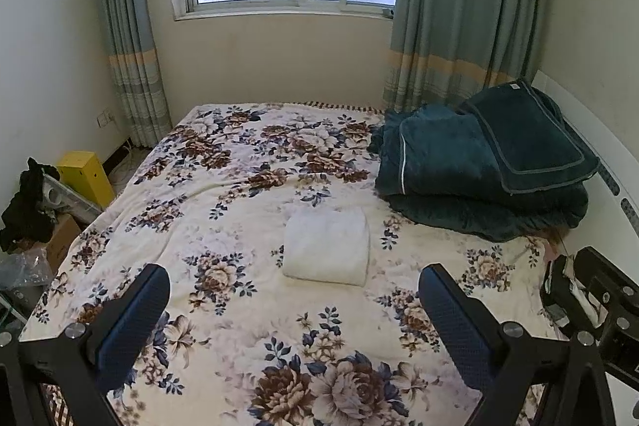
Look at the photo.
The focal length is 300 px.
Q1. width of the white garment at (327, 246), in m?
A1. 0.273m

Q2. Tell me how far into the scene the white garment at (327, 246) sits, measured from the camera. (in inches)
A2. 35.6in

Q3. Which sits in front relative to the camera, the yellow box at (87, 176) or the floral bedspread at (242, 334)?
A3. The floral bedspread

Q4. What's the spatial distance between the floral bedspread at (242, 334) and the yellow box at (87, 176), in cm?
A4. 142.9cm

